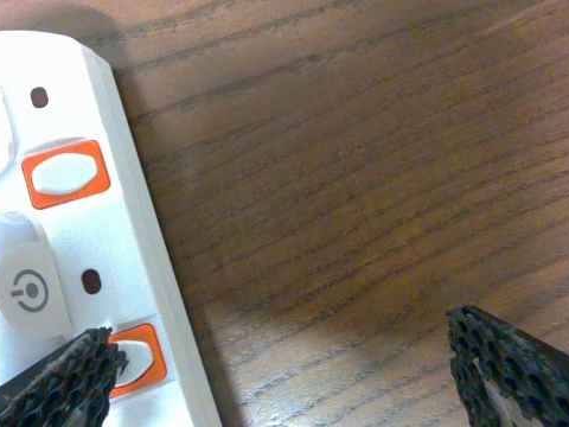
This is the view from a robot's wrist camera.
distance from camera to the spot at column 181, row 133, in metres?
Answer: 0.126
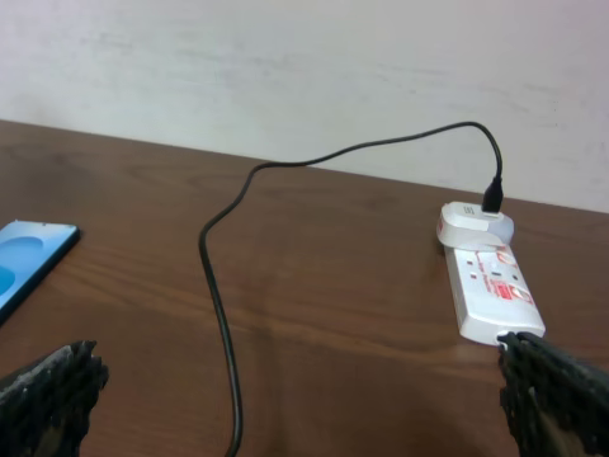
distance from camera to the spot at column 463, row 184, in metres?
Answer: 0.608
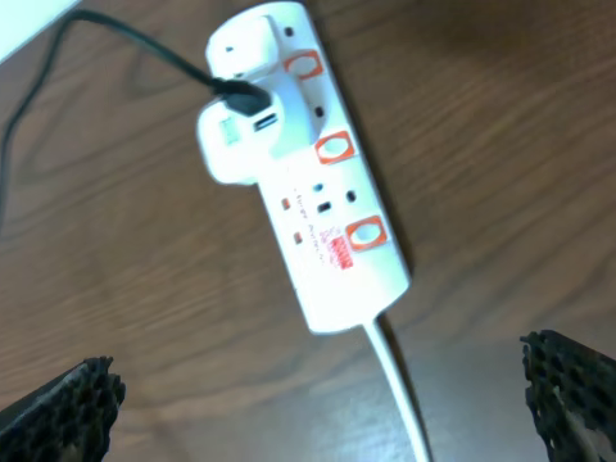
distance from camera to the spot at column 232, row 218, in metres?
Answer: 0.297
